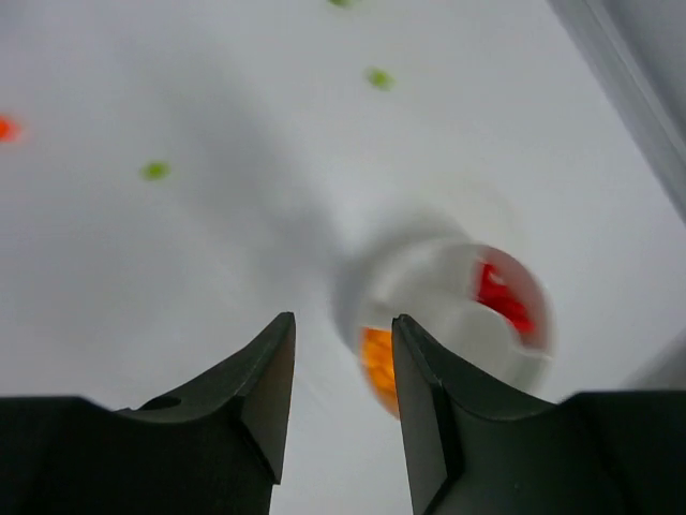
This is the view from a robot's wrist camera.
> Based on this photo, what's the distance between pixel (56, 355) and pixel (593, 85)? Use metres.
Approximately 0.548 m
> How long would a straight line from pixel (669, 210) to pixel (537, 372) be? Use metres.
Approximately 0.243 m
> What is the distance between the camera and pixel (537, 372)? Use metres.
Approximately 0.319 m
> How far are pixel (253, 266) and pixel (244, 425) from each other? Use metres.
Approximately 0.307 m
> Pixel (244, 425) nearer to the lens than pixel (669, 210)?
Yes
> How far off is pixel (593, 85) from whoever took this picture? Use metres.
Approximately 0.396 m
